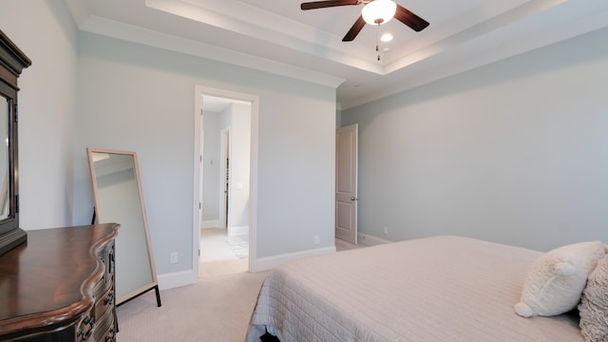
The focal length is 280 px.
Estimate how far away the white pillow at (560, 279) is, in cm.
107.7
